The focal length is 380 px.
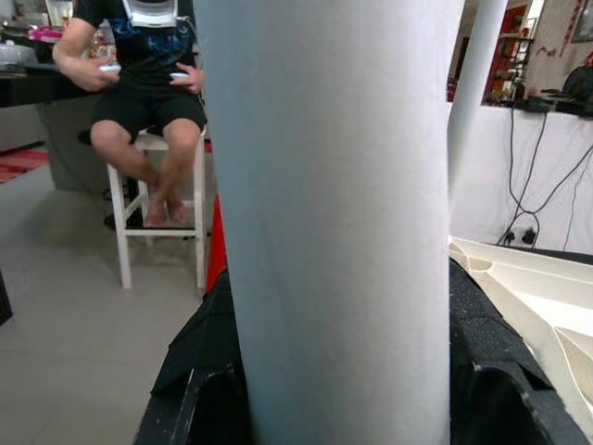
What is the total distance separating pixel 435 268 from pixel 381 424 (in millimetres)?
25

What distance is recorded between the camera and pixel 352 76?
5.0 centimetres

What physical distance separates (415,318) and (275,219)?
2.5 centimetres

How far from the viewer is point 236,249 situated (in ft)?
0.189

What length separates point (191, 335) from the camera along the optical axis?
2.59 inches

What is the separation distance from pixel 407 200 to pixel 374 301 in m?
0.015

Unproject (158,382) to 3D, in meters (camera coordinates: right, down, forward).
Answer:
(-0.021, 0.025, 0.058)

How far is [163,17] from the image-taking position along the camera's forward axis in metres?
1.162

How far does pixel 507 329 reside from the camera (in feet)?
0.207

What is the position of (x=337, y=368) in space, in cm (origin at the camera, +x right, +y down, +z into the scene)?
(0.6, 2.2, 5.4)

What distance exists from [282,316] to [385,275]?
16mm

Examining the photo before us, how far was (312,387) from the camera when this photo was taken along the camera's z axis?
0.055 meters

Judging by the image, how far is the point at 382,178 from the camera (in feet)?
0.171

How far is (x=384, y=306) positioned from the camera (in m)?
0.053

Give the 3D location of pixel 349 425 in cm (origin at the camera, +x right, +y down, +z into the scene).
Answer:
(0.8, 3.1, 5.5)

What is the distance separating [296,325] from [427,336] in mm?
20

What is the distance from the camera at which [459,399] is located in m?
0.060
